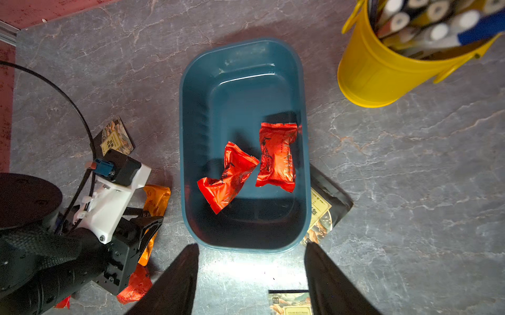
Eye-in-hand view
How far must I translate sideways so my jaws align with the marker at (400, 19)? Answer in a sentence.
Lining my fingers up with the marker at (400, 19) takes a sideways move of 0.107 meters right.
What's the distance from my viewpoint to the marker at (400, 19)? Answer in a sentence.
From the viewpoint of this photo, the marker at (400, 19) is 0.126 meters away.
Along the approach axis only, how far from the fingertips to the yellow cup? Answer in a sentence.
Measured along the approach axis, the fingertips are short of the yellow cup by 0.126 meters.
Which way must you shift to be aligned with the yellow cup: left or right? Answer in a sentence.
With the gripper as reference, the yellow cup sits to the right.
Camera frame question: should the TCP go up or down to point at the marker at (400, 19)? Answer in a sentence.
The gripper, to aim squarely at the marker at (400, 19), must move in the image up.
